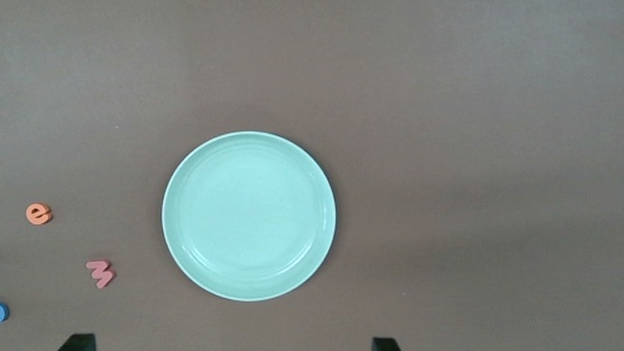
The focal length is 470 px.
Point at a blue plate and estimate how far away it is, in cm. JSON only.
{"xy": [248, 215], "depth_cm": 55.5}
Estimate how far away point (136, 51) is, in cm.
53.5
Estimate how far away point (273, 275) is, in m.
0.561
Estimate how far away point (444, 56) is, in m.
0.530
